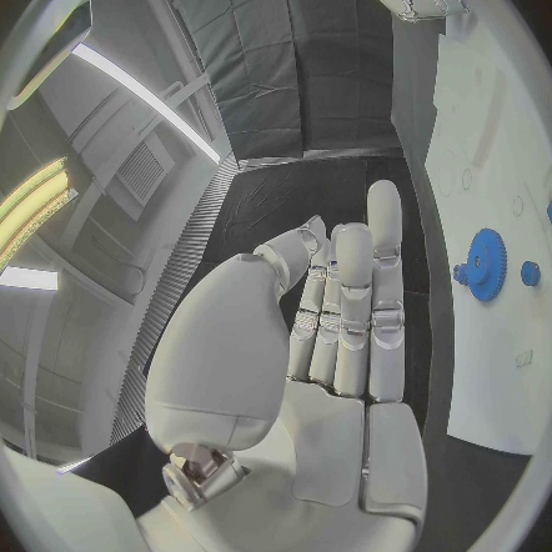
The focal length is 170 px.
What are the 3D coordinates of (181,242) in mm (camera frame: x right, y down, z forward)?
(-925, -265, 1516)

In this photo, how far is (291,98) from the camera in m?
0.877

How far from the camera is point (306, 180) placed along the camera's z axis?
1164 millimetres

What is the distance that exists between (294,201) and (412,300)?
0.862 m

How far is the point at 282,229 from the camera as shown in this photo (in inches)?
41.16

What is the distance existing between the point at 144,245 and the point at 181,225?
1.885ft

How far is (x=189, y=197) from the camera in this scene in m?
1.799

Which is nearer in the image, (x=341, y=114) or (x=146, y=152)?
(x=341, y=114)

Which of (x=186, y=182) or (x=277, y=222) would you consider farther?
(x=186, y=182)

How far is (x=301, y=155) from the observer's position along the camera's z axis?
1.221 meters

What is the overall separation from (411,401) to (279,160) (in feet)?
5.258

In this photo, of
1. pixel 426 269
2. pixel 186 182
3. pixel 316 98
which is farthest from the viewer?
pixel 186 182

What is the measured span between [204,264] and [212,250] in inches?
4.27

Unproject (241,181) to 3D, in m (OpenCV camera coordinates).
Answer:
(-0.314, -0.697, 1.465)

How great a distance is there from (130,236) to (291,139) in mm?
2006

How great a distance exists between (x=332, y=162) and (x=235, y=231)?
0.844 metres

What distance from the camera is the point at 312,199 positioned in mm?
1073

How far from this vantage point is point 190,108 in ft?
6.454

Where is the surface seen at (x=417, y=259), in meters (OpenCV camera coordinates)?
(0.742, -0.076, 0.712)

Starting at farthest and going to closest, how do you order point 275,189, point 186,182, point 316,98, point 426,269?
point 186,182 → point 275,189 → point 316,98 → point 426,269

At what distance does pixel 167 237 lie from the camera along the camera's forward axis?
5.437ft

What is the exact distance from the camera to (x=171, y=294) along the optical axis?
130.1 centimetres

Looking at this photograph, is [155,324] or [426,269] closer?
[426,269]
